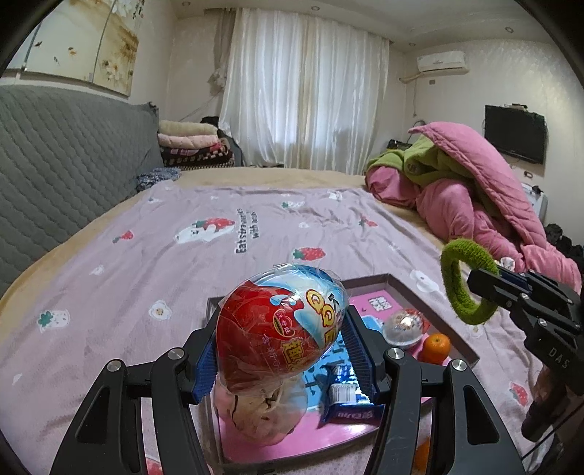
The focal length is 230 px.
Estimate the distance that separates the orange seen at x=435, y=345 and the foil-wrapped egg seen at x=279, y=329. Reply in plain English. The straight-line distance between the orange seen at x=435, y=345 and the foil-wrapped egg seen at x=279, y=329 is 239 mm.
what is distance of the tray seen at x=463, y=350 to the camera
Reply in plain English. The photo places the tray seen at x=463, y=350 at a depth of 204 mm.
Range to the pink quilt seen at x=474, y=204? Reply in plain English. The distance from the camera to the pink quilt seen at x=474, y=204 is 560 mm.
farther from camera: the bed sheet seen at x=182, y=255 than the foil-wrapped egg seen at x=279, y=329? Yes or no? yes
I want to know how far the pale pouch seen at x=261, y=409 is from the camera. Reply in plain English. From the lens, the pale pouch seen at x=261, y=409 is about 152 mm away.
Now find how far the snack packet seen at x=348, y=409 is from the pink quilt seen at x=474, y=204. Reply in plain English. In the real scene, the pink quilt seen at x=474, y=204 and the snack packet seen at x=348, y=409 are separated by 761 mm, point to point.
